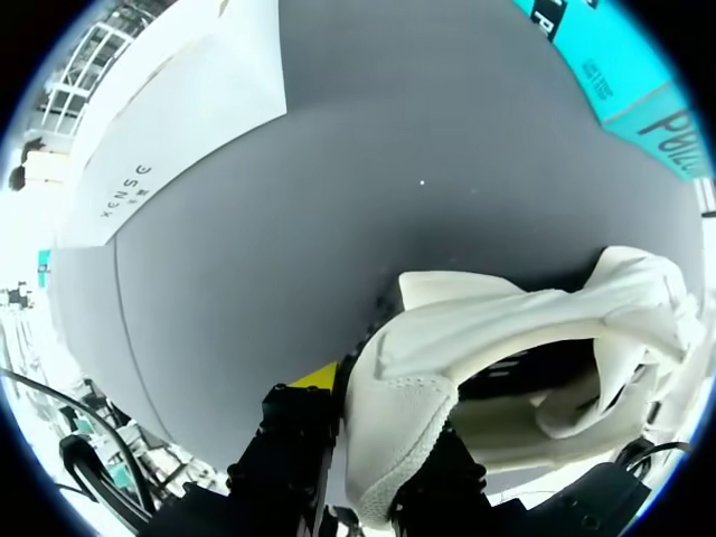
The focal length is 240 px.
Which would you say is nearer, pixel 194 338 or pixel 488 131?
pixel 488 131

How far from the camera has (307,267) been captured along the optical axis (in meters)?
0.15

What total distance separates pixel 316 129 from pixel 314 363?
16.7 cm

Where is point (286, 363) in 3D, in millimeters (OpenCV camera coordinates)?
(-53, 66, 163)

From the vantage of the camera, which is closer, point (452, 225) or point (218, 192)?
point (452, 225)

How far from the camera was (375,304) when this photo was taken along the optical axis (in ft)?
0.49

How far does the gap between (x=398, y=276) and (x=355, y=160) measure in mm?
80

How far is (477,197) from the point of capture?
0.432 ft

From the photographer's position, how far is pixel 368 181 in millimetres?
141

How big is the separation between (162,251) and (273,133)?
15.8 centimetres

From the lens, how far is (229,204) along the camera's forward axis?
0.16m

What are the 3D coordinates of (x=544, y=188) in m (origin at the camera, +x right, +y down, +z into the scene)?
(0.133, -0.062, 0.122)

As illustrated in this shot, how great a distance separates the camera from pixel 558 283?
0.13 metres

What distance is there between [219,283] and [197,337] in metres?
0.07

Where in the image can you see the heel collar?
(403, 449)

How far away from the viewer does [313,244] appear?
0.15m

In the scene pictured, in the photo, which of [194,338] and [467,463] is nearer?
[467,463]

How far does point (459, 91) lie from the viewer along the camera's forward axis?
0.12 metres
